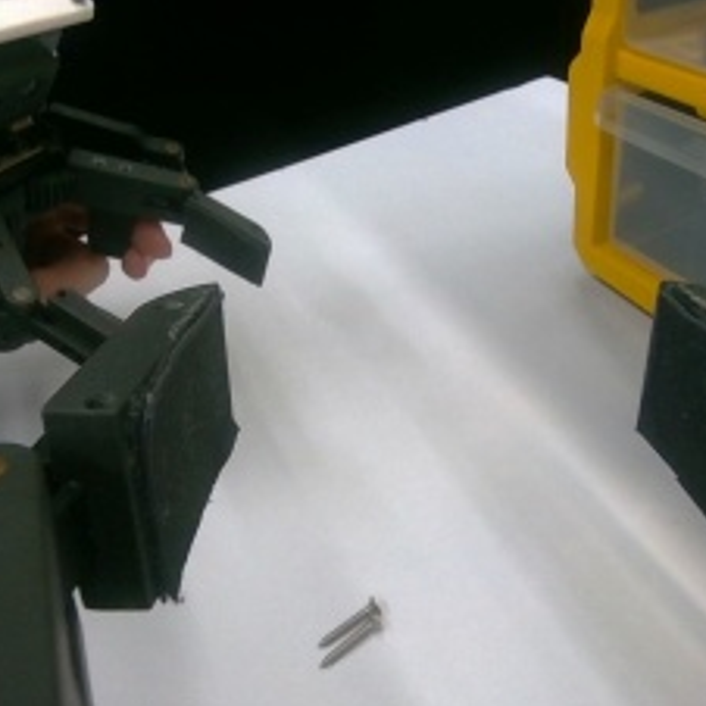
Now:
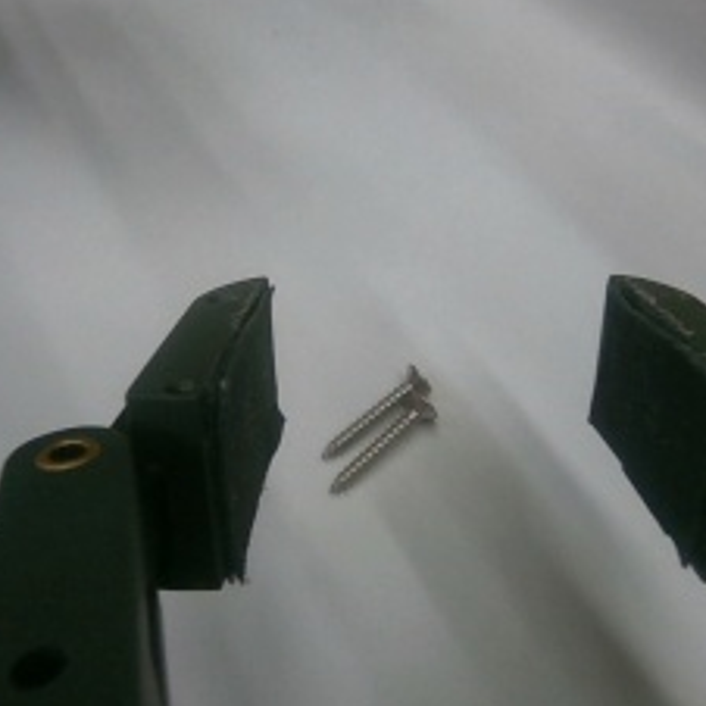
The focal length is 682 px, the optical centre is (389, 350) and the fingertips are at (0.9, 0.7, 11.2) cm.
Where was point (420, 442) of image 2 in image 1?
[372, 640]
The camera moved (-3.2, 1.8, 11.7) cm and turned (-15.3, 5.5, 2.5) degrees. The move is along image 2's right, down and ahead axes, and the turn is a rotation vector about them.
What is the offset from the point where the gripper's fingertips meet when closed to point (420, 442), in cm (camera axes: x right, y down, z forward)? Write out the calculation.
Match in image 1: (372, 640)
Lens distortion: small
Corrected for the turn = (372, 640) rotated by (15.3, -5.5, -2.5) degrees = (317, 445)
Parallax in x = 317 - 420 = -103 px
Pixels from centre = 317 - 389 = -72 px
Depth = (focal length * move right - pixels from centre * move ahead) / parallax = (682 * (-3.2) - (-72) * 11.7) / (-103) = (-2182.4 - (-842.4)) / (-103) = -1340 / (-103) = 13.0 cm
Right of the camera = (x - centre x) * depth / focal length = (420 - 389) * 13.0 / 682 = 0.6 cm
Down from the camera = (y - centre y) * depth / focal length = (442 - 350) * 13.0 / 682 = 1.8 cm
From the fingertips = (right, down, depth) - fingertips = (0.6, 1.8, 13.0) - (0.9, 0.7, 11.2) = (-0.3, 1.1, 1.8) cm
Is that point where the fingertips would close? maybe
